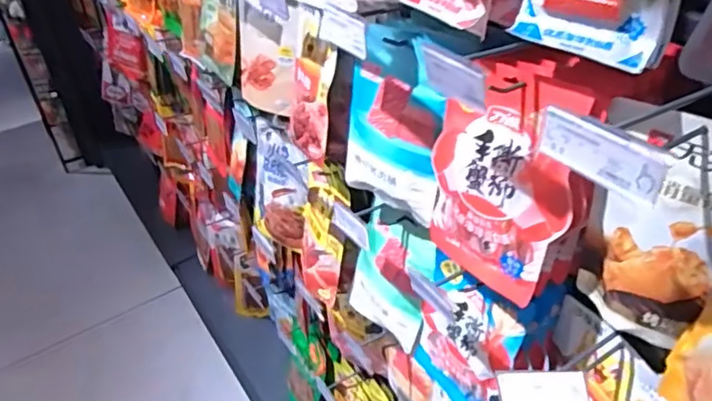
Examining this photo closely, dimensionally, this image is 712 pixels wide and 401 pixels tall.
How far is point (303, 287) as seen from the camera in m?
1.11

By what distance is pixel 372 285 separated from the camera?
3.176 ft

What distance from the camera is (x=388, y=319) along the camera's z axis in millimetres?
961

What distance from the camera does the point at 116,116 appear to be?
8.277 feet

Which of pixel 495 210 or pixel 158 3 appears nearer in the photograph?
pixel 495 210

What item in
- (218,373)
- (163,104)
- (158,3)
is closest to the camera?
(158,3)

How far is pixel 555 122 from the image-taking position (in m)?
0.42

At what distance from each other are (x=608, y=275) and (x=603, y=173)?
0.846 ft

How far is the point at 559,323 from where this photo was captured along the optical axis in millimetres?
772

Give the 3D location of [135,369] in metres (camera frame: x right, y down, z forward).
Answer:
(-0.817, 0.628, 2.060)

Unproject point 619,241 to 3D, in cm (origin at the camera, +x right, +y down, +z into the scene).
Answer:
(28.0, 4.3, 59.1)

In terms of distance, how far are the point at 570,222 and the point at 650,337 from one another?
151mm

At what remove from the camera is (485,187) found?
63.7 centimetres

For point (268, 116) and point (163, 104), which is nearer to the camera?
point (268, 116)

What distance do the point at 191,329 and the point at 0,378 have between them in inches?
26.91

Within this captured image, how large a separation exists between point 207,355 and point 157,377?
207 mm

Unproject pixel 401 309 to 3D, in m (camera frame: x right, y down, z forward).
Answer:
(0.076, 0.181, 0.925)

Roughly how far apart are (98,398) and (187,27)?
1.48 m

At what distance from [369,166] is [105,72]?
1874mm

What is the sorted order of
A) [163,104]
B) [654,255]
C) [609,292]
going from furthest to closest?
[163,104], [609,292], [654,255]

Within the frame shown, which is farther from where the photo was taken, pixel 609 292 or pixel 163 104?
pixel 163 104

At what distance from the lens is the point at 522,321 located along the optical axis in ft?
2.42

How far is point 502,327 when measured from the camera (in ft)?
2.48
